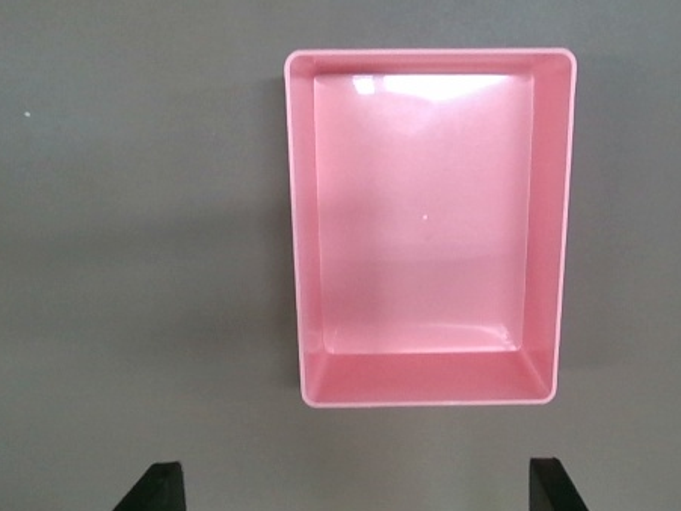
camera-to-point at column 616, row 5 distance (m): 0.532
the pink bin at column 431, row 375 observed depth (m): 0.596
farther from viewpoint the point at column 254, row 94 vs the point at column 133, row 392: point at column 133, row 392
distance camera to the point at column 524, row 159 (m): 0.577
